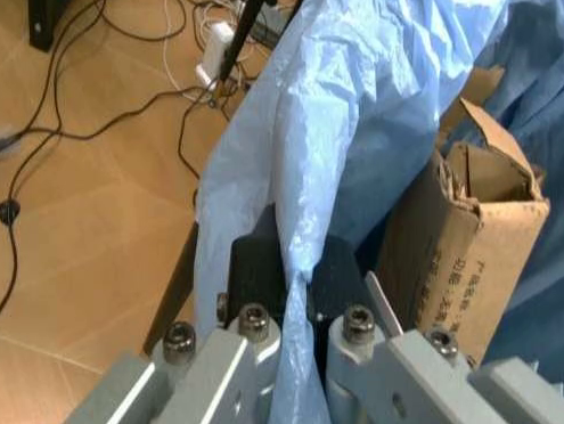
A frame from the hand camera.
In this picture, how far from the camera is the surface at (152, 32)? 131.3 cm
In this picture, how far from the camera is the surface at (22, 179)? 84.7 cm
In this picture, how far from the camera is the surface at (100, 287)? 81.6 cm
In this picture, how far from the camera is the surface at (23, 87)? 96.6 cm
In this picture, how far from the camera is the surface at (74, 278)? 79.8 cm
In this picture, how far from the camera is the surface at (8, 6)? 107.6 cm
